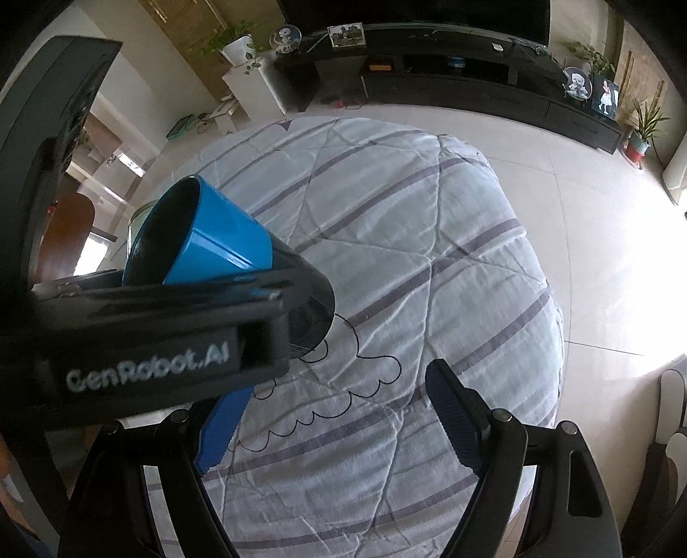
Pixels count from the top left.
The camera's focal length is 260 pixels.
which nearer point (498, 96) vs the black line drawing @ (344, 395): the black line drawing @ (344, 395)
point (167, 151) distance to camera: 186.6 cm
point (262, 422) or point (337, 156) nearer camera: point (262, 422)
